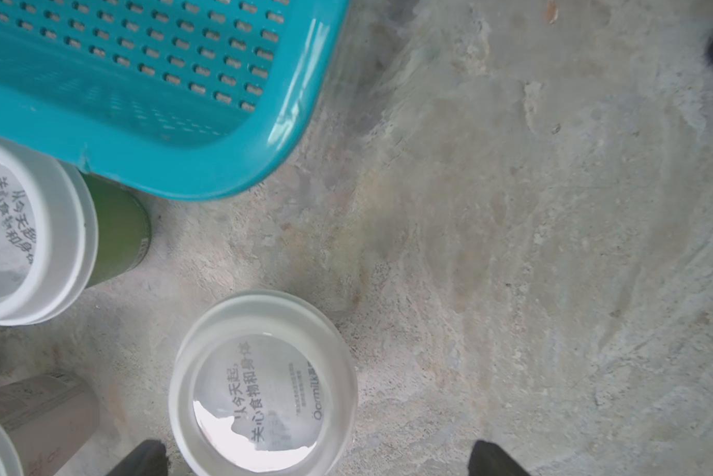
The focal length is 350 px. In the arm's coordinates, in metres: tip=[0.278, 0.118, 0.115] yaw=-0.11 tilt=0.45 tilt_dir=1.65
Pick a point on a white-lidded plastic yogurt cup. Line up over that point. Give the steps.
White-lidded plastic yogurt cup: at (265, 395)
Where the gripper would land: (330, 383)
Error right in the picture ≈ -0.028 m
Error up in the picture ≈ -0.005 m
Picture right, in the arm's axes = (cos(yaw), sin(yaw)) = (cos(-0.11), sin(-0.11)) = (0.994, -0.110)
Picture up, in the arm's axes = (-sin(yaw), cos(yaw)) = (0.110, 0.994)
Move = error right × picture right + error up × picture up = -0.028 × (0.994, -0.110) + (-0.005) × (0.110, 0.994) = (-0.028, -0.002) m
New position = tip + move = (0.278, 0.118) + (-0.028, -0.002) = (0.250, 0.116) m
Distance to move = √((-0.028)² + (-0.002)²) = 0.028 m
Lined up already (within 0.02 m)? 0.028 ≥ 0.02, so no
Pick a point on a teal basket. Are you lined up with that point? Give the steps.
Teal basket: at (137, 50)
Where the gripper would land: (330, 383)
Error right in the picture ≈ -0.112 m
Error up in the picture ≈ 0.156 m
Picture right, in the arm's axes = (cos(yaw), sin(yaw)) = (cos(-0.11), sin(-0.11)) = (0.994, -0.110)
Picture up, in the arm's axes = (-sin(yaw), cos(yaw)) = (0.110, 0.994)
Move = error right × picture right + error up × picture up = -0.112 × (0.994, -0.110) + 0.156 × (0.110, 0.994) = (-0.094, 0.167) m
New position = tip + move = (0.278, 0.118) + (-0.094, 0.167) = (0.184, 0.285) m
Distance to move = √((-0.094)² + 0.167²) = 0.192 m
Lined up (within 0.02 m)? 0.192 ≥ 0.02, so no
